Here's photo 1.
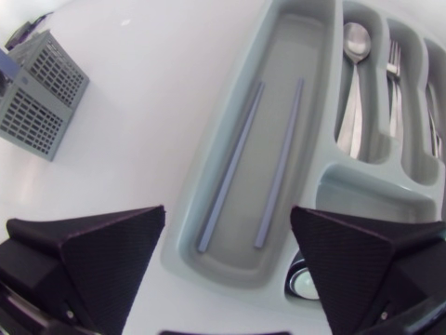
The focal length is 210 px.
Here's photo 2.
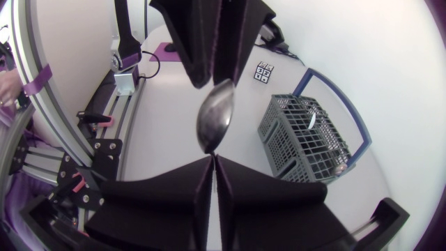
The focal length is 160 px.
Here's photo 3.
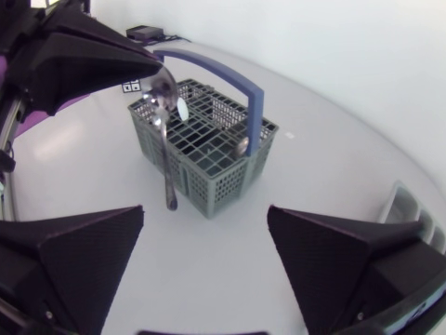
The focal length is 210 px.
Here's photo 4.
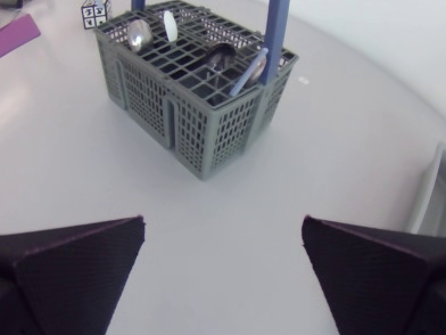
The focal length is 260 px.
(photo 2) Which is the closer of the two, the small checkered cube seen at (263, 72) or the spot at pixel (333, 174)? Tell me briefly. Pretty sure it's the spot at pixel (333, 174).
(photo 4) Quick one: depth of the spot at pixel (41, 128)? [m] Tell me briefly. Looks like 0.315 m.
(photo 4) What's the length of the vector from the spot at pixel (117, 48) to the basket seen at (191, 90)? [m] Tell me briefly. Best guess: 0.111 m.
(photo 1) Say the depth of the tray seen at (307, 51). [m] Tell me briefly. Its depth is about 0.217 m.
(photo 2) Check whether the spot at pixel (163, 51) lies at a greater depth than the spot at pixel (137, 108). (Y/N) Y.
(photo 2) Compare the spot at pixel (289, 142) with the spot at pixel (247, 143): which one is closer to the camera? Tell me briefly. The nearer one is the spot at pixel (289, 142).
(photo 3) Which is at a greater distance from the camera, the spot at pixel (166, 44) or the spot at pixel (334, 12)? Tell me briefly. That would be the spot at pixel (166, 44).
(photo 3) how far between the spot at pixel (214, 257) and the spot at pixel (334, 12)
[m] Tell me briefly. Approximately 0.687 m.
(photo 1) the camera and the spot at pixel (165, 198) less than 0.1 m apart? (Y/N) N.
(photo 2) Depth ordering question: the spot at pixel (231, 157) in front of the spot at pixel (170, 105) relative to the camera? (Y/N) Y.
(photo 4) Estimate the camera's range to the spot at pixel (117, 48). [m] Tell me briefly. Roughly 0.243 m from the viewpoint.
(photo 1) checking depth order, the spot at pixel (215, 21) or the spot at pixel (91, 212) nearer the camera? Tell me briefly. I'd say the spot at pixel (91, 212).
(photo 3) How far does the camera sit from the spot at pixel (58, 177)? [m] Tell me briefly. Depth: 0.365 m.
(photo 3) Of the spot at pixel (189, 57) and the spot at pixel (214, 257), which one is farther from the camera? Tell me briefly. The spot at pixel (214, 257), by depth.
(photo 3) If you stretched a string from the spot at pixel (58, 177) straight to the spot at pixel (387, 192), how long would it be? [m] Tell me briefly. roughly 0.761 m
